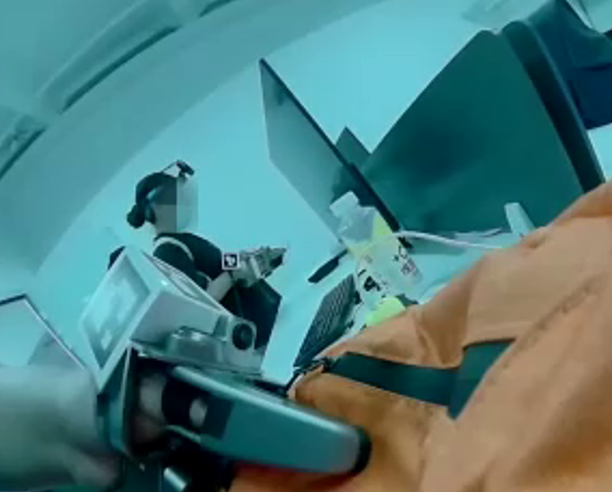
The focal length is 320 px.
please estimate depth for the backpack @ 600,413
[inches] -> 1.8 in
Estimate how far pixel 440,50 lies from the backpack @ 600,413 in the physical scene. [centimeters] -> 357.0 cm
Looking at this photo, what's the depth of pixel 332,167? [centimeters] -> 61.7 cm
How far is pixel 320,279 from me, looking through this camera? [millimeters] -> 1492 mm
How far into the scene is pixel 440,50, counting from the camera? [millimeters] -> 2872 mm
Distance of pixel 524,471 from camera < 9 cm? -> yes
